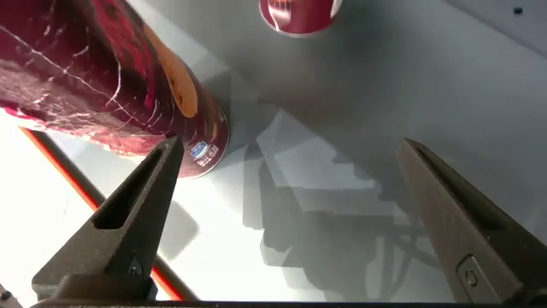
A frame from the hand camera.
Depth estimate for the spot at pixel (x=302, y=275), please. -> ~194 mm
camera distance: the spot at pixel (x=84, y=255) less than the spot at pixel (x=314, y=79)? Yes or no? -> yes
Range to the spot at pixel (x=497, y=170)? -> ~206 mm
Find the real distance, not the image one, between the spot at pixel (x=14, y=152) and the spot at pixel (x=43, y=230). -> ~72 mm
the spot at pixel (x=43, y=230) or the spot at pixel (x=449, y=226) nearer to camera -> the spot at pixel (x=449, y=226)
